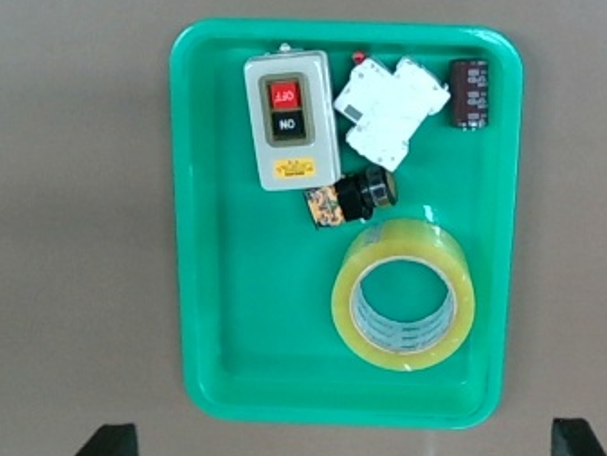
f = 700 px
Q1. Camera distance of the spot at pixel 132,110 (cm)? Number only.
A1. 57.2

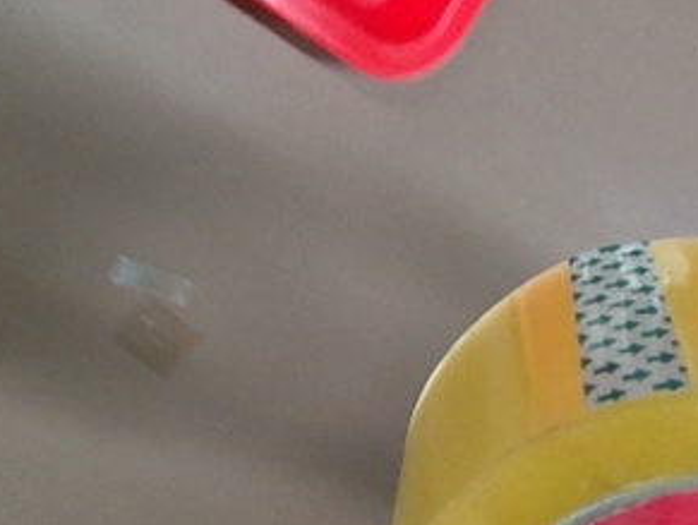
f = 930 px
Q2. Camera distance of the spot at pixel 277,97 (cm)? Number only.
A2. 38.6

